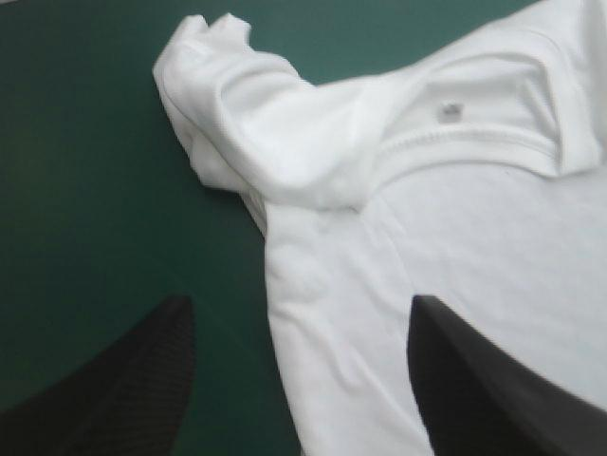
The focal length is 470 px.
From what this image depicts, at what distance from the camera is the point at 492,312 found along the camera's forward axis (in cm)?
29.7

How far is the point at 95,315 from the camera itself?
11.72 inches

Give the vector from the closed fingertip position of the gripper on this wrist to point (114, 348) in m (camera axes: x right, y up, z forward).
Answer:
(-0.037, 0.004, -0.030)

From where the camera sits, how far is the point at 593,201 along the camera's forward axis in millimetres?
309

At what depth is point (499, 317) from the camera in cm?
29.7

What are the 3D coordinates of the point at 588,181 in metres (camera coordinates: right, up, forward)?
(0.189, 0.015, 0.311)

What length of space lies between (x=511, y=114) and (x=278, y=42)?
164 mm

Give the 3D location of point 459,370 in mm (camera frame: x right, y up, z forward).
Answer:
(29, -31, 87)

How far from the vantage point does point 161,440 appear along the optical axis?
9.6cm

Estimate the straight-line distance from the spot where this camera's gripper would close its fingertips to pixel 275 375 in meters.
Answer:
0.186

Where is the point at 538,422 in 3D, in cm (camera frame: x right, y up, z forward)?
(3.3, -3.0, 6.6)

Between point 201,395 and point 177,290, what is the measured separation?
6.5 cm

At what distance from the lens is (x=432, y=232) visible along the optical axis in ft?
0.992

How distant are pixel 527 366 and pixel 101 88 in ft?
1.088

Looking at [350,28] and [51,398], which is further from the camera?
[350,28]

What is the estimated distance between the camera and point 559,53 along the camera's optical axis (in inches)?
11.79

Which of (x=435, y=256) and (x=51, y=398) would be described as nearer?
(x=51, y=398)

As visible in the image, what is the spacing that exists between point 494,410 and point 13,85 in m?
0.359

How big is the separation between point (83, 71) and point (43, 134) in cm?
5.1

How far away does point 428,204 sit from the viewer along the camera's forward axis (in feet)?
0.997

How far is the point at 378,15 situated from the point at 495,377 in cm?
30.4

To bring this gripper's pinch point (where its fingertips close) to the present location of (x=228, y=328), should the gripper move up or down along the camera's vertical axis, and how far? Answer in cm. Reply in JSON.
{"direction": "down", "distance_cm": 4.6}

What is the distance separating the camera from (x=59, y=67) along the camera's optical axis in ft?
1.077

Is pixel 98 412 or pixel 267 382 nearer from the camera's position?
pixel 98 412

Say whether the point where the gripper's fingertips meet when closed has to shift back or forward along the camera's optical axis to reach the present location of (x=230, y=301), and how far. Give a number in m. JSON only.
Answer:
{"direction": "forward", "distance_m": 0.179}
